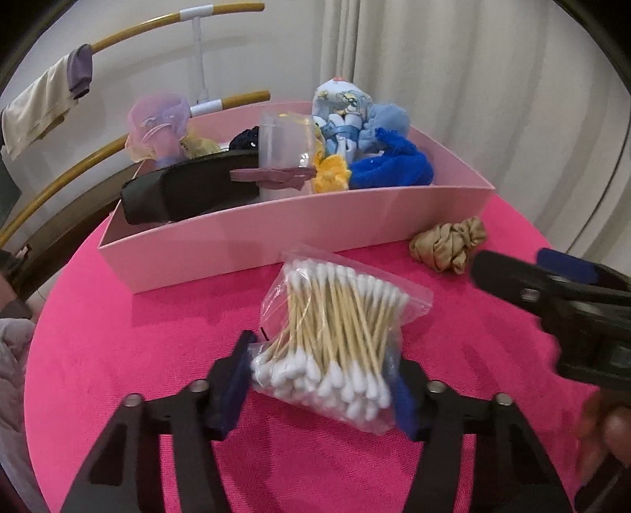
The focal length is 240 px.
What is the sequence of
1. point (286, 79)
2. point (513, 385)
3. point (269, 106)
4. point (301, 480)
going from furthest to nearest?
point (286, 79)
point (269, 106)
point (513, 385)
point (301, 480)

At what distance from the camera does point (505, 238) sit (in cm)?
17.1

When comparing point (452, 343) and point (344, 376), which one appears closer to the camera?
point (344, 376)

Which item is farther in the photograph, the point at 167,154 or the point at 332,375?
the point at 167,154

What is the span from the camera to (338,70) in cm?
96.7

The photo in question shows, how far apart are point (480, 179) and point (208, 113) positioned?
0.956m

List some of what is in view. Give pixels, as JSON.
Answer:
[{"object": "pink box", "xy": [300, 233]}]

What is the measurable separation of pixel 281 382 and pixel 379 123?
0.205 metres

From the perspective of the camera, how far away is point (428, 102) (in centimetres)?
75.7

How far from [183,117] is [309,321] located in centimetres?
15.2

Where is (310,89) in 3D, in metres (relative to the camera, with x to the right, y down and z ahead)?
(-0.028, -1.146, 1.213)

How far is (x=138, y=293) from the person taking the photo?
0.127 m

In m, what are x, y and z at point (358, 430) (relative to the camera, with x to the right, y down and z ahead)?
(0.019, 0.067, 0.090)

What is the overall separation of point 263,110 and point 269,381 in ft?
0.956

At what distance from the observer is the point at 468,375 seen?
10.3 centimetres

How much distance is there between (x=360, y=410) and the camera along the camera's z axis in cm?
8.1

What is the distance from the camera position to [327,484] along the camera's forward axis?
0.074 meters

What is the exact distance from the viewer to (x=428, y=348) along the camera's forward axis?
0.373 ft
